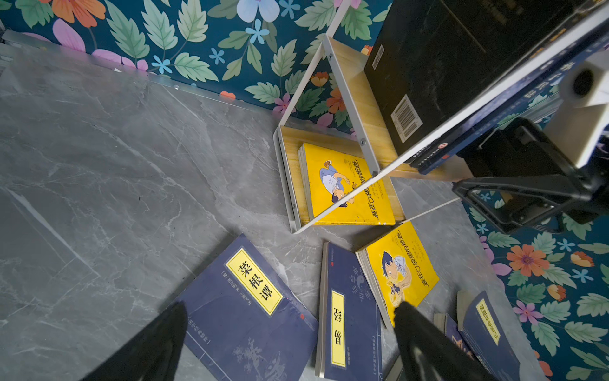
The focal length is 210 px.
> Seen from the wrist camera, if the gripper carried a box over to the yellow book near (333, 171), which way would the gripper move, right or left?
Right
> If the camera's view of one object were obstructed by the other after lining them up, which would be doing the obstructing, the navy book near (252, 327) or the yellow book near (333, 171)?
The navy book
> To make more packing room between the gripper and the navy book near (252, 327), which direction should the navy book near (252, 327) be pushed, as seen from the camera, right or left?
Left
